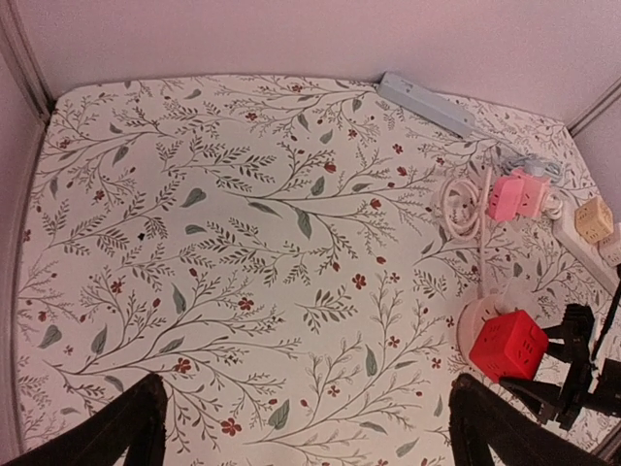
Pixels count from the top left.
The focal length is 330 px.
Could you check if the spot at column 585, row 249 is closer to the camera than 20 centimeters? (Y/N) N
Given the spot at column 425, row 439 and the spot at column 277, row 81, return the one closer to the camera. spot at column 425, row 439
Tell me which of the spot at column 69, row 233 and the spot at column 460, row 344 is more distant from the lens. spot at column 460, row 344
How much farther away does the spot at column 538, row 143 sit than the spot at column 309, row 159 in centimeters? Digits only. 16.7
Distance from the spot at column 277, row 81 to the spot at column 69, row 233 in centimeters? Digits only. 35.5
